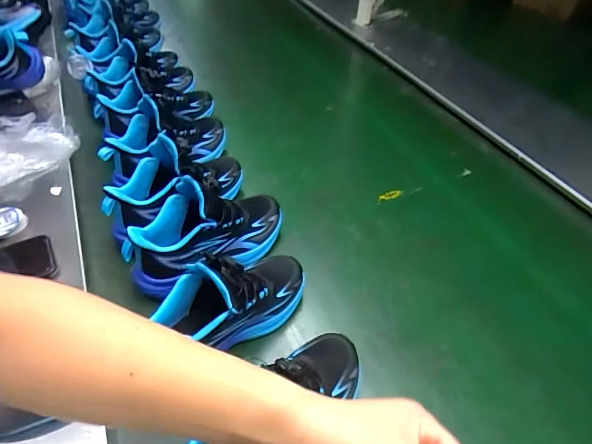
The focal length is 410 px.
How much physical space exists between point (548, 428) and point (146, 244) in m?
0.50

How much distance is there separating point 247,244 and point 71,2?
100.6 centimetres

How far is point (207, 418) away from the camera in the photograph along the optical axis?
227 mm

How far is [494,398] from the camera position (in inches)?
19.18

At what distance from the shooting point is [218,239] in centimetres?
54.5

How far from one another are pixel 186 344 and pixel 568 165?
957 mm

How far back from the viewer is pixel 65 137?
2.436ft

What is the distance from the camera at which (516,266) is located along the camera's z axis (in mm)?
623

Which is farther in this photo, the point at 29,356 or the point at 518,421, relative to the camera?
the point at 518,421

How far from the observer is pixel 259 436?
227mm

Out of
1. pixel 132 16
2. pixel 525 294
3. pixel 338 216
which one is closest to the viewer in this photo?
pixel 525 294

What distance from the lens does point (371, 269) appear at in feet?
2.03

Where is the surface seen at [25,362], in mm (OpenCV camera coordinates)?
(-144, 75, 215)

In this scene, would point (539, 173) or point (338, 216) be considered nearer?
point (338, 216)

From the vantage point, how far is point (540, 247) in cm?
66.1

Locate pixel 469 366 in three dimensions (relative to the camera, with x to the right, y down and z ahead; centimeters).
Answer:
(20.9, 17.4, 50.9)

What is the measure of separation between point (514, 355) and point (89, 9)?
126.3cm

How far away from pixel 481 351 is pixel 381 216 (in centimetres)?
26.9

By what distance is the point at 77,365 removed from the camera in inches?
8.50

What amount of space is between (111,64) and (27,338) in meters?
0.78

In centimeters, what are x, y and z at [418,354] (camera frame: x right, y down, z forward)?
(15.0, 16.3, 51.6)

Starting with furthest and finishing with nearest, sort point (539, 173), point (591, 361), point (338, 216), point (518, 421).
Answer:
point (539, 173)
point (338, 216)
point (591, 361)
point (518, 421)

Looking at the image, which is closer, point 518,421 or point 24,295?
point 24,295
